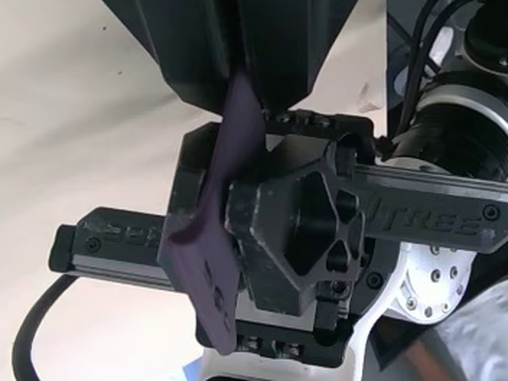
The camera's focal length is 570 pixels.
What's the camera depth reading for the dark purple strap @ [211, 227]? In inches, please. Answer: 3
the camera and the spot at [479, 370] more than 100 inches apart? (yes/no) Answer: no
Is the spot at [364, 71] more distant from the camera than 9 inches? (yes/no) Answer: yes
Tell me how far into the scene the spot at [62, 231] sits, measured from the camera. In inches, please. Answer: 6
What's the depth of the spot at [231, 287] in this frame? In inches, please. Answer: 3
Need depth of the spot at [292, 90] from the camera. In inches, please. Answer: 3
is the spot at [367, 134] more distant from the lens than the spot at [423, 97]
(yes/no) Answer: no
